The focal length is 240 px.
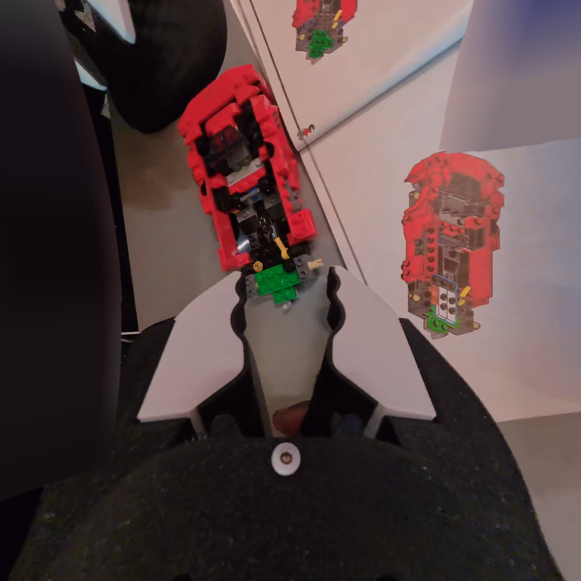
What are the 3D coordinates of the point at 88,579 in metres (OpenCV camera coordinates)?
(-0.030, 0.043, 0.036)

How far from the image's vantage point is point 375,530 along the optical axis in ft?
0.134

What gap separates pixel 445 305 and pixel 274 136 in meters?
0.137

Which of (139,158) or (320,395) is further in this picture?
(139,158)

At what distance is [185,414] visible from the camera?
0.062 meters

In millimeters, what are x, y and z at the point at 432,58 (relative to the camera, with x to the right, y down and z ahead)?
(74, -122, 128)

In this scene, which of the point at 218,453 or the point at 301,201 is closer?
the point at 218,453

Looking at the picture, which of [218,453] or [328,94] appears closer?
[218,453]

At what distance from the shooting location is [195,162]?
164mm

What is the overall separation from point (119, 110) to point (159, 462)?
0.292 meters

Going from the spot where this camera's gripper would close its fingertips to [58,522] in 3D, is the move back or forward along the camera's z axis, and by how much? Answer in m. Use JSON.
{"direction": "back", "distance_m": 0.099}

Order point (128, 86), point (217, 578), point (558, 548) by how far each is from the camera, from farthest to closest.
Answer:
1. point (128, 86)
2. point (558, 548)
3. point (217, 578)

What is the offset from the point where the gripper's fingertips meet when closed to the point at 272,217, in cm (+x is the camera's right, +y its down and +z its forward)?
(-1.1, -3.9, 1.8)

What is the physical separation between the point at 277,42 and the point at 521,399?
25.5cm

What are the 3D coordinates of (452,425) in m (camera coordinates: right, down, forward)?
(0.039, 0.033, 0.059)

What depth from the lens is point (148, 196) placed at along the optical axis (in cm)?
22.8

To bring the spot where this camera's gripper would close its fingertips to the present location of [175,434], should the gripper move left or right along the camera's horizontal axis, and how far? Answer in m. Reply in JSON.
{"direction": "left", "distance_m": 0.026}

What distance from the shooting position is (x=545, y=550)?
0.042 meters

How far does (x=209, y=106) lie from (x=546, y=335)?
224 mm

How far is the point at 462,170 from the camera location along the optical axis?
126mm

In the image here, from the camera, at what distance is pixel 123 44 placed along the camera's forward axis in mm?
206

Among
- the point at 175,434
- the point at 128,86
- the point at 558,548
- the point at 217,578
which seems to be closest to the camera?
the point at 217,578

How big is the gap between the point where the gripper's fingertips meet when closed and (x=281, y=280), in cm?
1.5

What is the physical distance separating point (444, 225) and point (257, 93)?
0.132 m

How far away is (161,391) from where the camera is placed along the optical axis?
0.067 meters

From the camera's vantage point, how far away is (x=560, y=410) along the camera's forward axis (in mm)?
112

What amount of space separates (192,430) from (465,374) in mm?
134
